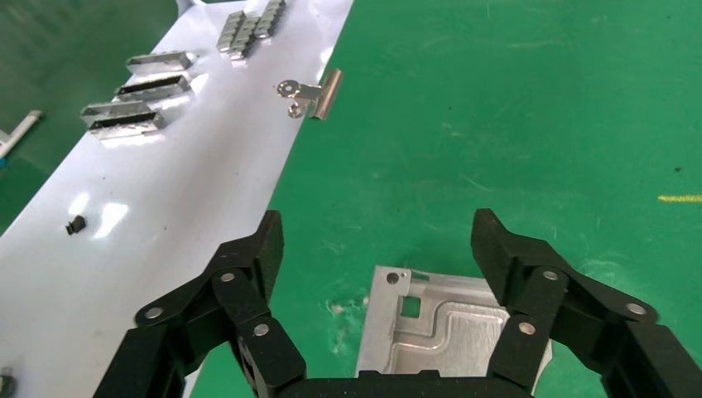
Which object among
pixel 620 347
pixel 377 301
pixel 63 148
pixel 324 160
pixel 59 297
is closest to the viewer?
pixel 620 347

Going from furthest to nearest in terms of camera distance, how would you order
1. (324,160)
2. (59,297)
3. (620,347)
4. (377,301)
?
(59,297) > (324,160) > (377,301) > (620,347)

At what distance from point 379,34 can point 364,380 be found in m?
0.41

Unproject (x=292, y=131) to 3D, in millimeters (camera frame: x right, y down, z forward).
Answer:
(-85, -103, 518)

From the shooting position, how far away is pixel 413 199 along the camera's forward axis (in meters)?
0.29

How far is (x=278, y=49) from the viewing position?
642 mm

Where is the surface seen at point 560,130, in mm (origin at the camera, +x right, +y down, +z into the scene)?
(174, -61, 299)

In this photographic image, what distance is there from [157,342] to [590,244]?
0.26 metres

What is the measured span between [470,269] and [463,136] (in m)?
0.12

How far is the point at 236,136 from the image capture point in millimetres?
535

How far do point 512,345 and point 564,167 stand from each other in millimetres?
242

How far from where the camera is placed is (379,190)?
0.30 m

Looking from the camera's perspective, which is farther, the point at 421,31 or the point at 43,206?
the point at 43,206

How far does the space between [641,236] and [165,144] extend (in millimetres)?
585

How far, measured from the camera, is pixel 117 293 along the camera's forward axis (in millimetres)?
424

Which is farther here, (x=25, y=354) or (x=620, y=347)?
(x=25, y=354)

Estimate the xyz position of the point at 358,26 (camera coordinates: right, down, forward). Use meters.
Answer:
(0.007, -0.212, 0.432)

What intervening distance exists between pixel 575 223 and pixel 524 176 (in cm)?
5.1

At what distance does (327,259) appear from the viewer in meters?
0.27

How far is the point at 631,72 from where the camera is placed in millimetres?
320

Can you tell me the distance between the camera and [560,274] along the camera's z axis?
0.11 metres

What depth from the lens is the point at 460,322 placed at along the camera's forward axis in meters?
0.21

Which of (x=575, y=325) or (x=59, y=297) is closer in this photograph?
(x=575, y=325)
